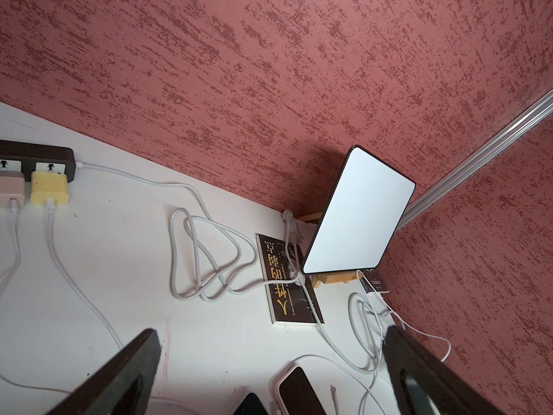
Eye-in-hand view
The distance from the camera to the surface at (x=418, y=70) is 52.7 centimeters.
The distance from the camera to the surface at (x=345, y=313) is 63.5 centimeters.
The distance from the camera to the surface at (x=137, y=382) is 8.0 centimeters.
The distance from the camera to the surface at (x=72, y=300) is 30.1 centimeters.
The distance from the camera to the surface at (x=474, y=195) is 74.4 centimeters.
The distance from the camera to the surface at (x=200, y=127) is 51.6 centimeters.
